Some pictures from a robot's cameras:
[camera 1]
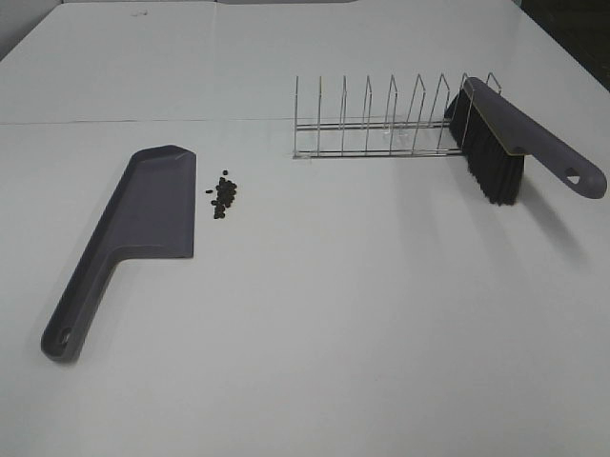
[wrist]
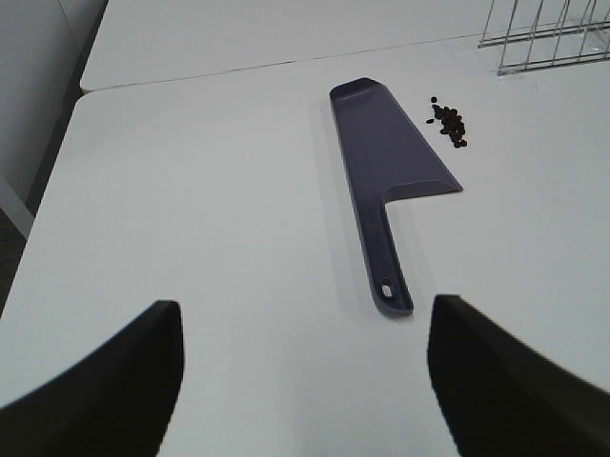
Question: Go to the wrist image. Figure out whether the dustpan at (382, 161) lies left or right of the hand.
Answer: right

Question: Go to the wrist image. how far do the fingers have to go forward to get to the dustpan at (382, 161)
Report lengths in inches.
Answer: 14.7in

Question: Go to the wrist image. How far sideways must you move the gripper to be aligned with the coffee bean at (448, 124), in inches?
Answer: right: 6.5in

